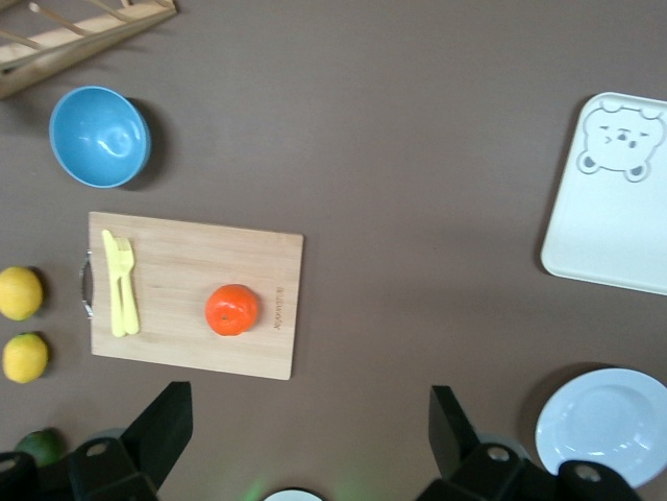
Advance the TCP 30 cm along its approach direction: would it remain short of the orange seen at (232, 308)? True or false?
=> True.
What's the lateral misalignment of the orange seen at (232, 308) relative to the jaws in centimeters?
=> Left: 14.0 cm.
